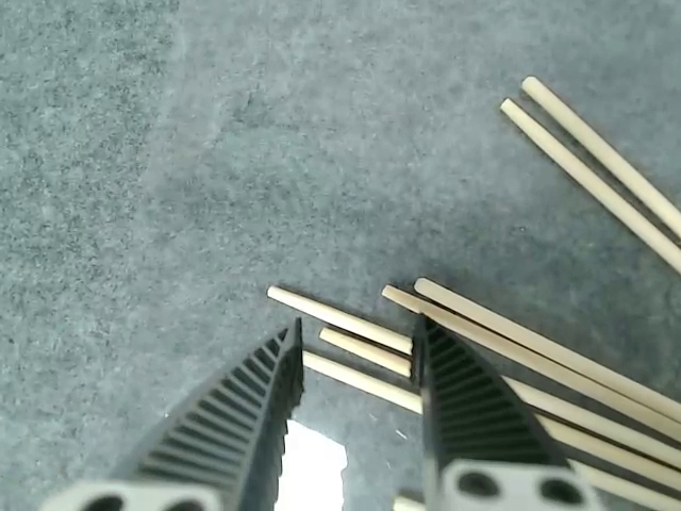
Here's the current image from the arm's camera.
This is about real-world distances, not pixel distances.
How far would I have to move to get from pixel (495, 280) to pixel (89, 259) in a straight line? 6.4 in or so.
How far does the camera sit from pixel (18, 138)? It's about 8.4 in away.
How far away does pixel (491, 229) sit from the point where this was shot? Estimated at 6.9 in.
Compute the depth of pixel (89, 259) in camera coordinates. I'd estimate 7.9 in.
